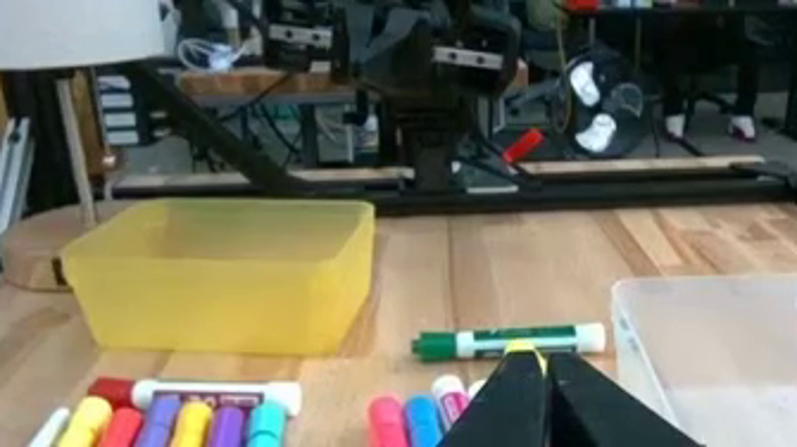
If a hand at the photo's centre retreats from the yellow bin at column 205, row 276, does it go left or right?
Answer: right
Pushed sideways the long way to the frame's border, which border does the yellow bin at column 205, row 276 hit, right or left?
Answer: right
